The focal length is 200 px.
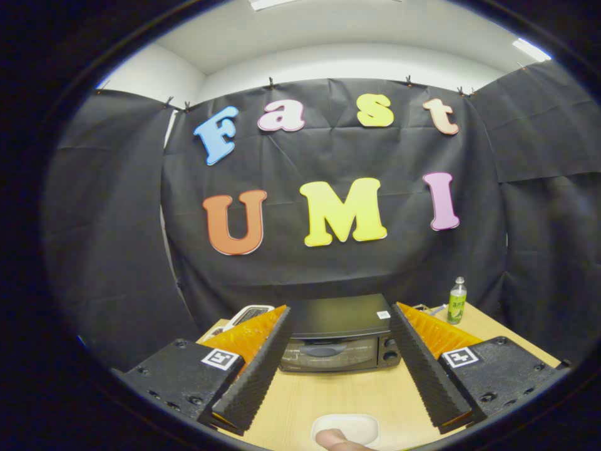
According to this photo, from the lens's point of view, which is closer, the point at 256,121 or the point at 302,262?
the point at 302,262

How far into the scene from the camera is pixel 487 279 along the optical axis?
0.69 m

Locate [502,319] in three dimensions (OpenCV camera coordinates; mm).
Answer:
(1121, 628, 607)

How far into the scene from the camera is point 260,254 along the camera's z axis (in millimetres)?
855

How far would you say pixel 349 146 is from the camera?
89.0 centimetres

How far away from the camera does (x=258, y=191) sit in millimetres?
900

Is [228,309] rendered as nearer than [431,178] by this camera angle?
No

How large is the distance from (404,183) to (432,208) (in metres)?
0.18

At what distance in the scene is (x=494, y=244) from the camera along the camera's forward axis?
27.48 inches

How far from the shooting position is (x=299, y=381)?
39.8 centimetres

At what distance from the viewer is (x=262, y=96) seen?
97.0cm

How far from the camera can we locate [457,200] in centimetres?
75.8

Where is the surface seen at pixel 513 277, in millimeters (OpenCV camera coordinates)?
(1090, 307, 591)

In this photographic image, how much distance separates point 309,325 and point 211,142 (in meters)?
1.08

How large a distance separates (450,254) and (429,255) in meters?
0.12

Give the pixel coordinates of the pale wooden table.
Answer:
[337,391]

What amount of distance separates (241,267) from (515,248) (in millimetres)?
1371
